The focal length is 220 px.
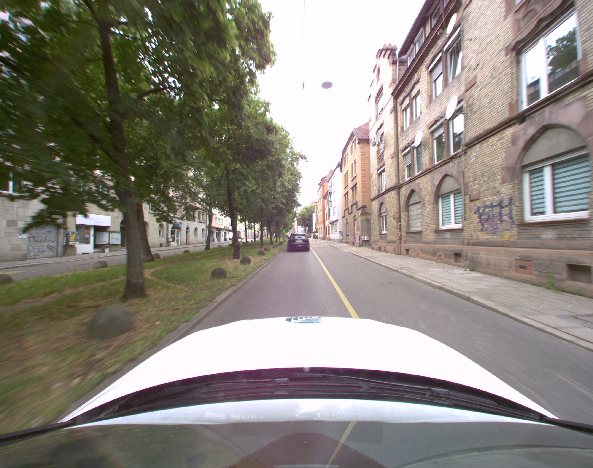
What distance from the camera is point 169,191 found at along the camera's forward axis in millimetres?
7084

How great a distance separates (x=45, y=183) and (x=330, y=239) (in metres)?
42.7

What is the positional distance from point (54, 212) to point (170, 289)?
2746 millimetres

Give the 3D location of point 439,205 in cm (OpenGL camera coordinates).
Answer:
(692, 136, -1107)

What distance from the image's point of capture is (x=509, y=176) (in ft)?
22.4

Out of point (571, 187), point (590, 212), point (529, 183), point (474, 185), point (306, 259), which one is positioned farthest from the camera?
point (306, 259)

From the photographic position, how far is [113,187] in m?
4.84

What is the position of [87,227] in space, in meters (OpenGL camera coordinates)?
(-19.18, 0.44, -19.91)

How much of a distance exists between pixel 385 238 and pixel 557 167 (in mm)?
11416

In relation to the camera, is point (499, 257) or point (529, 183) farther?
point (499, 257)

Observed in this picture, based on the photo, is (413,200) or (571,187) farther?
(413,200)

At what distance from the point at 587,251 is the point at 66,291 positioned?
41.9 feet

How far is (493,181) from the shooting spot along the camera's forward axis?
7.42m

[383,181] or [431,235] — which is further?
[383,181]

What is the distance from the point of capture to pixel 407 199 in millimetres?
14014

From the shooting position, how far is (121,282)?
251 inches

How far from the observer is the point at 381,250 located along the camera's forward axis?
1772cm

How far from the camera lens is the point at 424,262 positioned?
10.6 m

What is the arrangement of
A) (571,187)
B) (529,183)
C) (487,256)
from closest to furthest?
(571,187) < (529,183) < (487,256)

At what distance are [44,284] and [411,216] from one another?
53.8ft

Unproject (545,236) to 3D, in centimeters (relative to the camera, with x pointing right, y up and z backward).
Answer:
(648, -10, -587)

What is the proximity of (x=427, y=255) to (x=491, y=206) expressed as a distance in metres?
4.67

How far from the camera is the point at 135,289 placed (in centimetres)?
487
